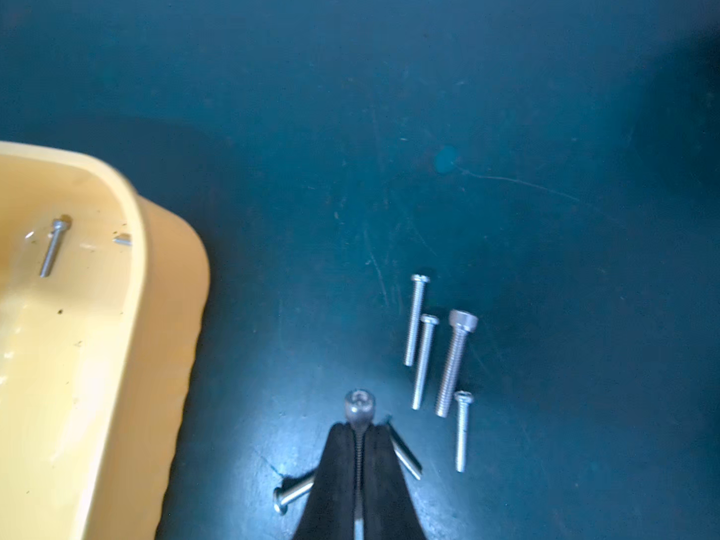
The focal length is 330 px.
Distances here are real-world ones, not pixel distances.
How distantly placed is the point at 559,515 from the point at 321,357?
0.129 metres

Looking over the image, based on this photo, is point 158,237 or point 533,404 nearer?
point 158,237

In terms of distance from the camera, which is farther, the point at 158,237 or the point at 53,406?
the point at 53,406

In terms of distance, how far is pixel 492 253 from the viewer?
0.179 metres

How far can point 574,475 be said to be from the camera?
6.38 inches

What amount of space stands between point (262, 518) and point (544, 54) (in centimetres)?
28.1

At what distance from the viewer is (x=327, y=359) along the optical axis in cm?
18.1

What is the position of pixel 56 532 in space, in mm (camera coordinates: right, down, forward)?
(-174, 140, 186)

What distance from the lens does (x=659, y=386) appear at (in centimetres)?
16.3

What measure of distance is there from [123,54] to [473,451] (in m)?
0.326

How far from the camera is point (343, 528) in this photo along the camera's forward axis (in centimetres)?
6.2

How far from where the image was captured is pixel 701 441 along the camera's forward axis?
15.8 centimetres

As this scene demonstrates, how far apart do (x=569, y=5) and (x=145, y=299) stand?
26.5cm

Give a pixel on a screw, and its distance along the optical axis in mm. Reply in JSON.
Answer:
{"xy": [360, 403], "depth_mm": 105}

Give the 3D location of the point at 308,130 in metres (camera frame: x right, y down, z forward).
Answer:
(-0.032, -0.080, 0.201)

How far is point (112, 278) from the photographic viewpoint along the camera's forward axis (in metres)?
0.203

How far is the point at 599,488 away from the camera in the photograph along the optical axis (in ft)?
0.526

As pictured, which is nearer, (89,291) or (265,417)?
(265,417)
